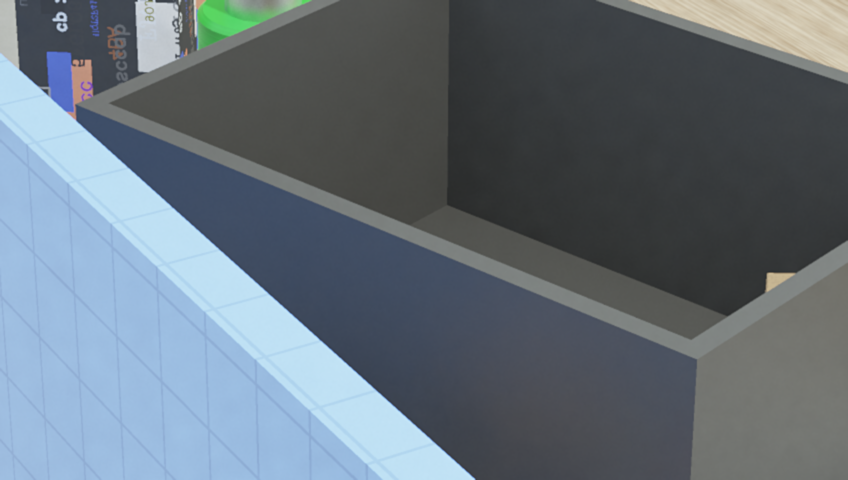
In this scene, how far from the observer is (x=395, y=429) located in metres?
0.760

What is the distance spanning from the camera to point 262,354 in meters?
0.794

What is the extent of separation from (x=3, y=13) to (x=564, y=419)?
81.2 centimetres

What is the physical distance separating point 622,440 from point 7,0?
0.863m

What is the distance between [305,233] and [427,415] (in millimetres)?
108

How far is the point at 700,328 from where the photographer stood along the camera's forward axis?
166.2 cm

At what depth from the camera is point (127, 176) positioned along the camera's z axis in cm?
88.8

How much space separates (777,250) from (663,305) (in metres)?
0.086

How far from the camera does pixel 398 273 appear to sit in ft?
4.629

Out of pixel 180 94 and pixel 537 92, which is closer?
pixel 180 94

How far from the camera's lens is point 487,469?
1.419 m

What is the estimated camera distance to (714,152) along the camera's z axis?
163.6cm

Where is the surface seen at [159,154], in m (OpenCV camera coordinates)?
(-0.135, -0.044, 1.499)

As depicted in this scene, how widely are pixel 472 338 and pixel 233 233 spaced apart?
157 millimetres

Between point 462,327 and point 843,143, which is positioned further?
point 843,143

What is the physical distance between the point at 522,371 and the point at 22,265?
47.7cm

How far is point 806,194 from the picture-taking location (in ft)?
5.260

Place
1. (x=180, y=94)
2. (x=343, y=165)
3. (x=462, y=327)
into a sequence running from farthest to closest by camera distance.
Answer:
(x=343, y=165)
(x=180, y=94)
(x=462, y=327)

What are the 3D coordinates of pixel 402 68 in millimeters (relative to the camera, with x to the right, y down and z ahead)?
(-13, -100, 1717)

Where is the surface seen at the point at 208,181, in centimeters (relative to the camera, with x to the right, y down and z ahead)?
(-10.9, -3.0, 148.1)

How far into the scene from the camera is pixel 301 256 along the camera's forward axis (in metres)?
1.454

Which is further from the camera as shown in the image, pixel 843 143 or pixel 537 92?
pixel 537 92

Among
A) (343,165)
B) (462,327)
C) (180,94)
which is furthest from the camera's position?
(343,165)
